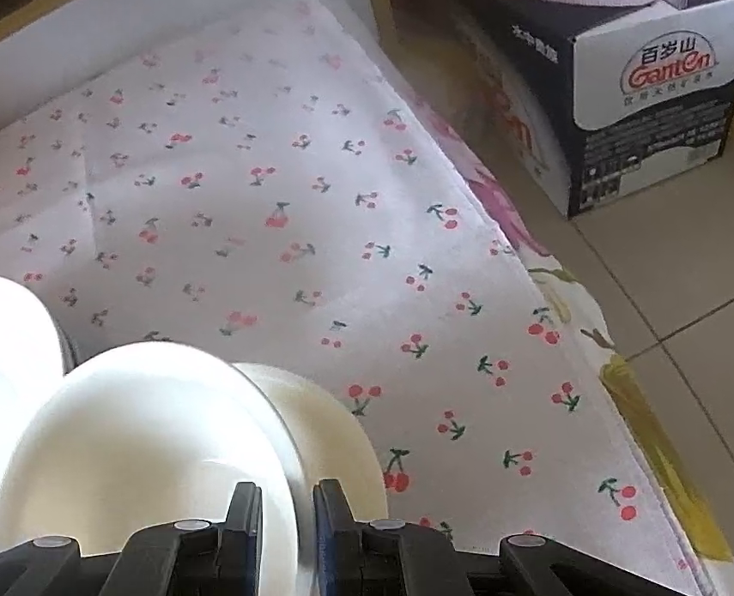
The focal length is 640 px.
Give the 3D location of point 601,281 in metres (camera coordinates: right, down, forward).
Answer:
(0.241, -0.019, 0.628)

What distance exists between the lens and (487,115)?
731mm

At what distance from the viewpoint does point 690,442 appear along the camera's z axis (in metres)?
0.52

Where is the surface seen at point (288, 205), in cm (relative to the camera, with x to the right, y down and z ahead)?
(-4.0, -4.8, 33.0)

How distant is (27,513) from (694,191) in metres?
0.72

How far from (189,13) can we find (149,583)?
1.597 ft

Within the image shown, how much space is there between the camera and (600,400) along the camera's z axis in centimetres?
23.8

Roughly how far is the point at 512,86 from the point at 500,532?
1.733 ft

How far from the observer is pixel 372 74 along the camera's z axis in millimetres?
373

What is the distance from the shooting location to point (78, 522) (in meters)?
0.16

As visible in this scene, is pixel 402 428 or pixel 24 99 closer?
pixel 402 428

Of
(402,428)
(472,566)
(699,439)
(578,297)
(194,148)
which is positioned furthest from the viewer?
(699,439)

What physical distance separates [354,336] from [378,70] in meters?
0.18

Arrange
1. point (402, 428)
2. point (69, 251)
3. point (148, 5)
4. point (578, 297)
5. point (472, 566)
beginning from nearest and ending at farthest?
1. point (472, 566)
2. point (402, 428)
3. point (578, 297)
4. point (69, 251)
5. point (148, 5)

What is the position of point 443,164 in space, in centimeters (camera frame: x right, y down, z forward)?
(4.0, -6.8, 32.0)

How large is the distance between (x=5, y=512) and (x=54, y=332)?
0.11m

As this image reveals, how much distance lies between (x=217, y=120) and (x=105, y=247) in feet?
0.36

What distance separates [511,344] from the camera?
0.846 ft

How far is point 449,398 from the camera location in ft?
0.82

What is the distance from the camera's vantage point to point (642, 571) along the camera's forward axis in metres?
0.20

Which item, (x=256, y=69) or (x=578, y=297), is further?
(x=256, y=69)

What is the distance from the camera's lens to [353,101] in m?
0.36

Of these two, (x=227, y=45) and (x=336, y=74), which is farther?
(x=227, y=45)
